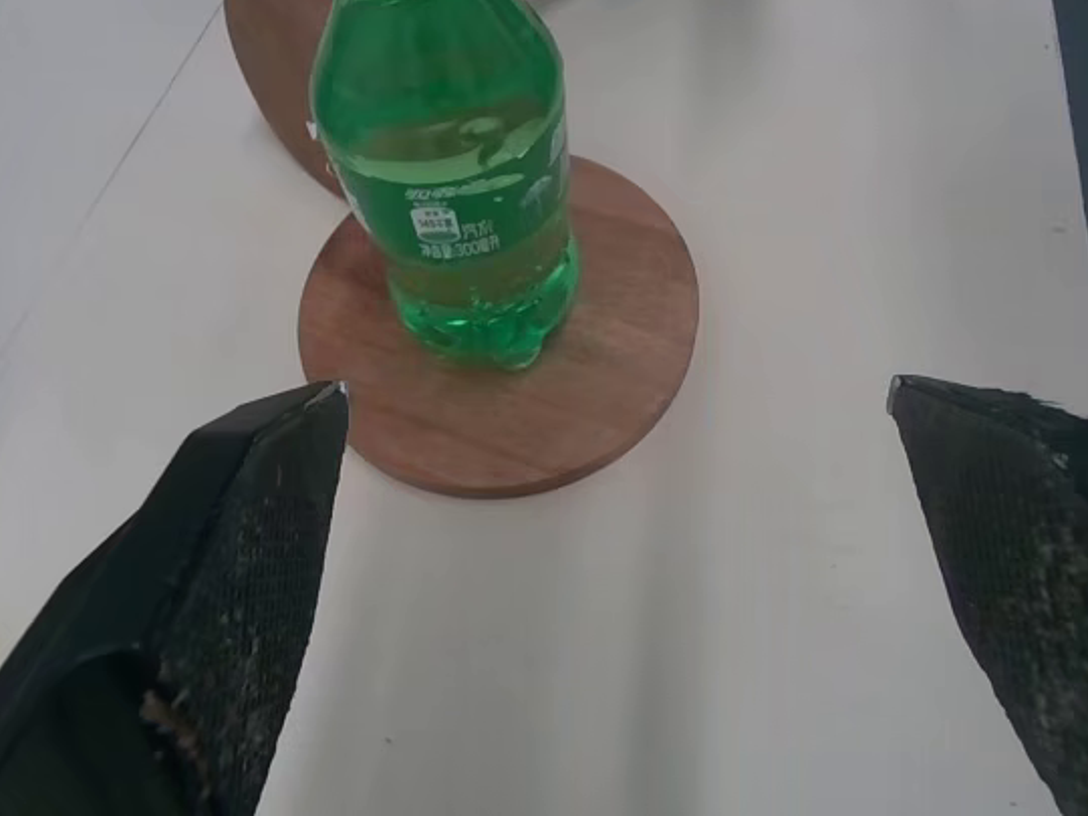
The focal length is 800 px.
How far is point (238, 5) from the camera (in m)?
0.275
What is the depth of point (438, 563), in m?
0.247
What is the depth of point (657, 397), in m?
0.258
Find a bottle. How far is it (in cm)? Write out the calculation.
Position in the image: (442, 152)
Endpoints: (310, 116), (565, 97)
Apparent size = √((565 - 310)² + (116 - 97)²) = 256 px
Actual size ≈ 6.1 cm
Depth = focal length × actual size / apparent size = 800 × 6.1 / 256 = 19.1 cm
